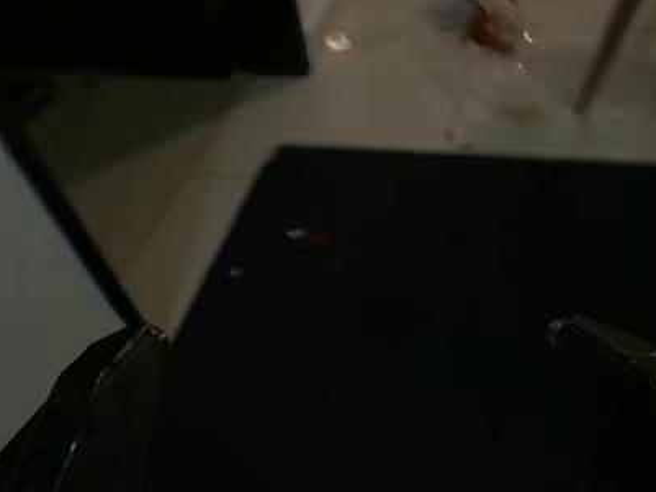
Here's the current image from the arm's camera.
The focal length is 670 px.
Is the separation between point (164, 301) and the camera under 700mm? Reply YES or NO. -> NO
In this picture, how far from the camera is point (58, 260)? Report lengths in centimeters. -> 85.9cm
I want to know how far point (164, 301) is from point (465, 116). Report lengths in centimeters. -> 67.3cm
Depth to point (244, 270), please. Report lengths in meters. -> 1.130m
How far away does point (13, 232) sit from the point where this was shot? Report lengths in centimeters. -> 79.2cm
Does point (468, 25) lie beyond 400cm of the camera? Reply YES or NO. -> NO
